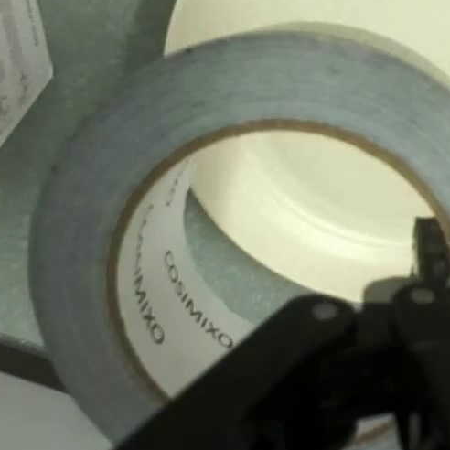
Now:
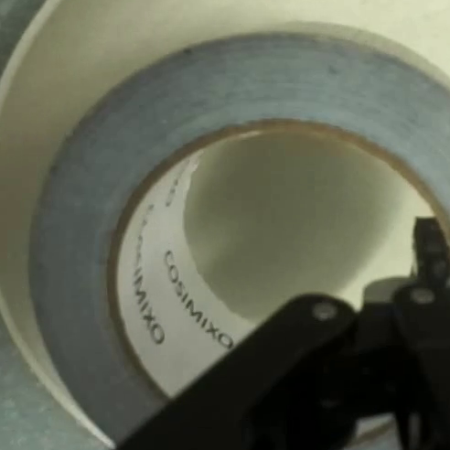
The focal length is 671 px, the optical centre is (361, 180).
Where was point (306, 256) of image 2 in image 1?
hidden
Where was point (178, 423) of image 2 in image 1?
on the gripper
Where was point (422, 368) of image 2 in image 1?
on the gripper
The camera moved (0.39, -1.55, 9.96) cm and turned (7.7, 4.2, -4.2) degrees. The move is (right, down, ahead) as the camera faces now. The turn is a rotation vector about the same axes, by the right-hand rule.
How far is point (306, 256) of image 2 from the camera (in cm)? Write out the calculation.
Match in image 1: hidden, so can't triangulate
Estimated depth ~ 25.2 cm
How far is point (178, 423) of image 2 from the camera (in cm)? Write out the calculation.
Match in image 1: it moves with the camera, so can't triangulate
Estimated depth ~ 9.3 cm
